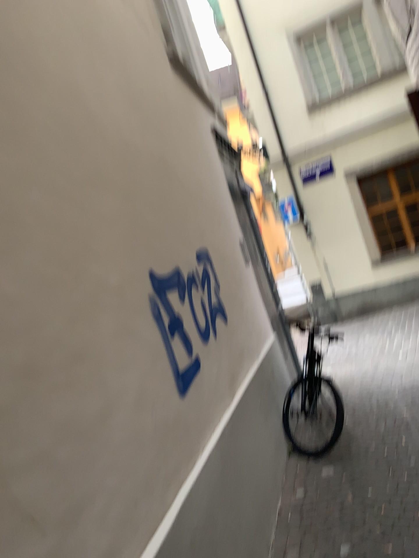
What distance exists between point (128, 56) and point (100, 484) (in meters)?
2.57

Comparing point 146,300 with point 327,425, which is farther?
point 327,425

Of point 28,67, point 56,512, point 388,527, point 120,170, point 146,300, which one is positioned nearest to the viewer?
point 56,512

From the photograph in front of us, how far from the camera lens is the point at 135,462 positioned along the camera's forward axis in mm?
1543

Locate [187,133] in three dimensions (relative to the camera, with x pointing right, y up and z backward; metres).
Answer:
(-0.20, 1.25, -4.05)

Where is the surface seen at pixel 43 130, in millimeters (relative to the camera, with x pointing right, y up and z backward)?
(-578, 509, -1622)

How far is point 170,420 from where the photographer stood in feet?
6.31

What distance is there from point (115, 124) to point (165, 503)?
5.70 ft

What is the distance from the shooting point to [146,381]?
71.4 inches

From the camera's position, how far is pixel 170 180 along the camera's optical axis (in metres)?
3.08

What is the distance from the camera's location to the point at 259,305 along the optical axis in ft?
16.0

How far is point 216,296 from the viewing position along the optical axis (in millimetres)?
3406

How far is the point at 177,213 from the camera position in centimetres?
302

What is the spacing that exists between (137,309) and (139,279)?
7.0 inches

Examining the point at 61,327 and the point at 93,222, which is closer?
the point at 61,327

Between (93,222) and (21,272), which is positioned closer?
(21,272)

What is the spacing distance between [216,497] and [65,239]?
1305mm

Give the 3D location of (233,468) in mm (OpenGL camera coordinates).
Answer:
(120, -990, -2418)

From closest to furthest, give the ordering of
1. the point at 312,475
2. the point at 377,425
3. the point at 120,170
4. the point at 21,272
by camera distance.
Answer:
1. the point at 21,272
2. the point at 120,170
3. the point at 312,475
4. the point at 377,425

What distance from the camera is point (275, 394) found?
13.7 feet

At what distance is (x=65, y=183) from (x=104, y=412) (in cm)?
81

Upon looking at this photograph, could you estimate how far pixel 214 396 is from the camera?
2605 millimetres

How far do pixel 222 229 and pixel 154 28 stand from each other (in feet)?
6.11
